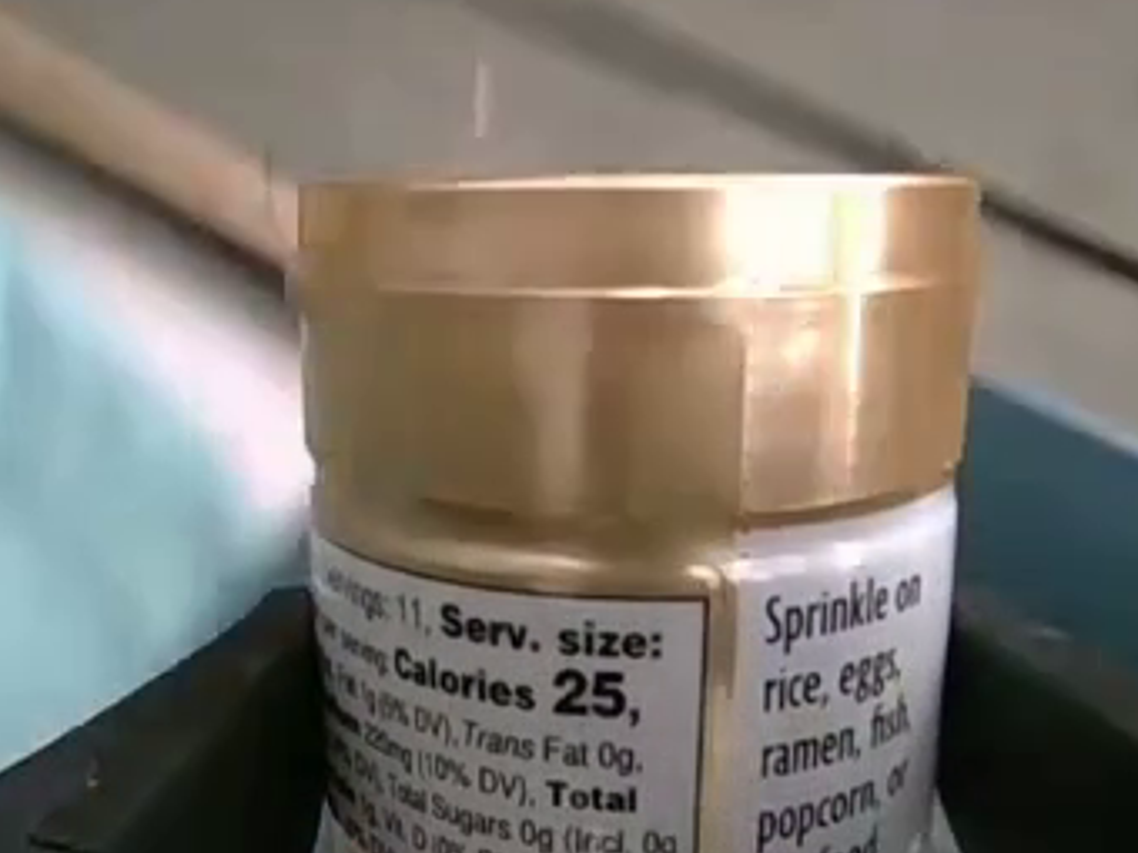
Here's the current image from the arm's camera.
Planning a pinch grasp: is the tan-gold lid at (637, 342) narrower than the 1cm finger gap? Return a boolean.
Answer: false
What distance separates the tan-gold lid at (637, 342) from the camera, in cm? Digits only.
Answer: 7
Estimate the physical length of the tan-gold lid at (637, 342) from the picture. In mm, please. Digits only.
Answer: 53
